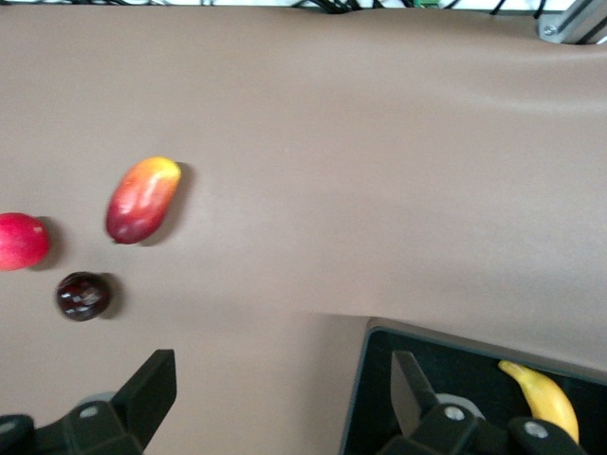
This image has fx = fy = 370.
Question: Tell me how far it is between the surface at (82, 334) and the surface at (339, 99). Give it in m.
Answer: It comes to 0.463 m.

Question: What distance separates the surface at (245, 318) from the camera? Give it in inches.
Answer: Roughly 18.5 in.

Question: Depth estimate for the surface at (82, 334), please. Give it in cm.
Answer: I'd say 49.4 cm.

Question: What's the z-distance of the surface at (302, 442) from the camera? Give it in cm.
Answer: 45.4 cm.

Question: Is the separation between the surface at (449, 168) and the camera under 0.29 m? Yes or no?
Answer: no

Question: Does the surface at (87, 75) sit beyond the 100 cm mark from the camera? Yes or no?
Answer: no

